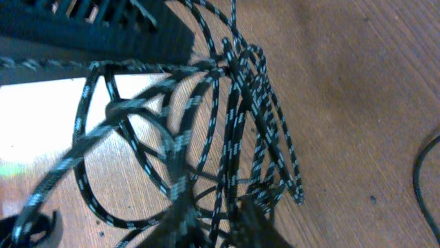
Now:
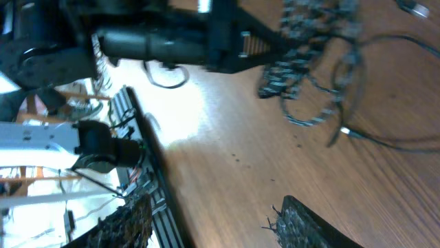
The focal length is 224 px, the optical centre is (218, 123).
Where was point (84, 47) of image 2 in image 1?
moved
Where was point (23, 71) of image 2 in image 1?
moved
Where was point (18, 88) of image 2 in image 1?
moved
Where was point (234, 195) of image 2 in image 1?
out of view
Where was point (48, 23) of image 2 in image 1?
moved
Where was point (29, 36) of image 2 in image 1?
moved
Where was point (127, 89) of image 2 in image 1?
out of view
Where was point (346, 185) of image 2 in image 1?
out of view
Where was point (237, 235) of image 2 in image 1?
out of view
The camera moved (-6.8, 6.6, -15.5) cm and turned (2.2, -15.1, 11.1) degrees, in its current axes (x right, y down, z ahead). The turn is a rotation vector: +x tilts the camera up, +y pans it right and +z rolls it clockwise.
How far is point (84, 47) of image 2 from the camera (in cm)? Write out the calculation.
Same point in image 1: it moved, so can't triangulate
Estimated depth ~ 19.5 cm
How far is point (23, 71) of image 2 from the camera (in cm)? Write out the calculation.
Same point in image 1: it moved, so can't triangulate
Estimated depth ~ 19.2 cm
